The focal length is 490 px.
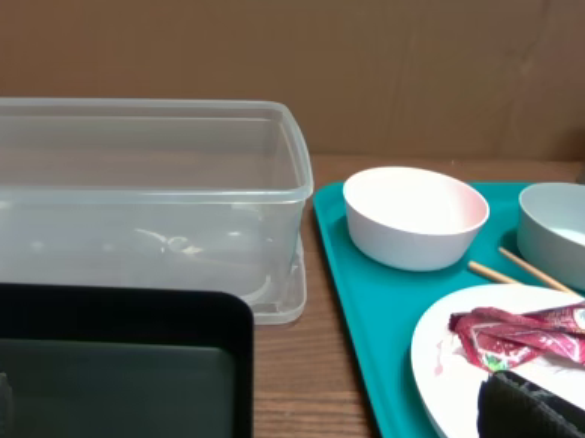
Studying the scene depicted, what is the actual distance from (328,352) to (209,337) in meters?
0.080

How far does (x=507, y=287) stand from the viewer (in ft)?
1.205

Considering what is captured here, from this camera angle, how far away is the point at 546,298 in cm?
36.4

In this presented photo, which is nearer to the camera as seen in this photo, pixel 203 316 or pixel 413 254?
pixel 203 316

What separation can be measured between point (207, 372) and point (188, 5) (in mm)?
404

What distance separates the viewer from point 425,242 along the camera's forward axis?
1.261ft

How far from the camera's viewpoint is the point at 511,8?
557 millimetres

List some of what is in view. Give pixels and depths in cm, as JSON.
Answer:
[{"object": "brown cardboard wall", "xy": [215, 20], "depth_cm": 53.8}]

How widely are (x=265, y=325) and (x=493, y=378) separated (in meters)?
0.263

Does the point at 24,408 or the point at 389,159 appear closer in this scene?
the point at 24,408

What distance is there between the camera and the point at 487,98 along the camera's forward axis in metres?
0.608

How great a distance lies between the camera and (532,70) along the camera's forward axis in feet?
1.955

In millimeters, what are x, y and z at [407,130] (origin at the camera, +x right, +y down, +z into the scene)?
(140, -109, 621)

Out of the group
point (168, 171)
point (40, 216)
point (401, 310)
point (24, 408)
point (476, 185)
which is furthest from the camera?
point (476, 185)

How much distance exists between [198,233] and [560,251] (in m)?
0.278

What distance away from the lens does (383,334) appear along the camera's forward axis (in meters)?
0.348

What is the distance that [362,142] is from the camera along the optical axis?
624 millimetres

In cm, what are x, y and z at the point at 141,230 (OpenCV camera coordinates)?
(-9.5, 0.7, 30.2)
